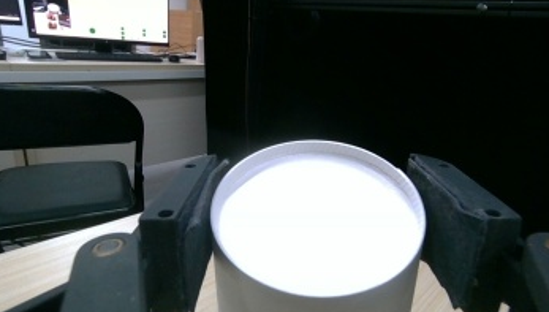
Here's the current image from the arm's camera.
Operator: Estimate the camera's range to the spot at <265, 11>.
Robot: 1429 mm
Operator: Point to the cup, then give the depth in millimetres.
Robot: <317, 238>, 81 mm
